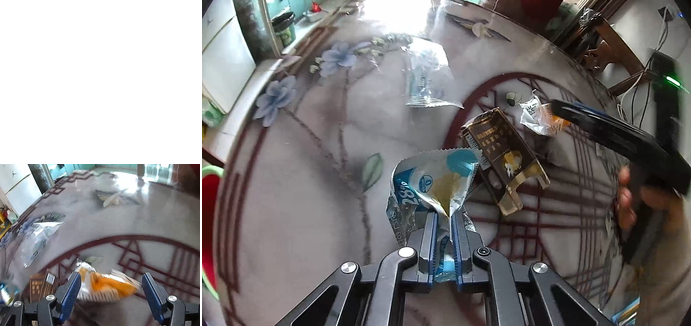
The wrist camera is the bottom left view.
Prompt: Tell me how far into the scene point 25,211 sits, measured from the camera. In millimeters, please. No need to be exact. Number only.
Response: 325

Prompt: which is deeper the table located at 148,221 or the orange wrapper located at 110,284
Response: table

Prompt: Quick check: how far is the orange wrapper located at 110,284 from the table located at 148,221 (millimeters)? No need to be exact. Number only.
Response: 148

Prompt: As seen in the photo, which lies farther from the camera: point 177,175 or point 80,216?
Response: point 177,175

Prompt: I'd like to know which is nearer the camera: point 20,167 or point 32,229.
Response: point 32,229

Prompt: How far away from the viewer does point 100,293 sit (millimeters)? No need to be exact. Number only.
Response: 127

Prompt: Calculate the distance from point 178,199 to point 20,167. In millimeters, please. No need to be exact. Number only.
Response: 1751

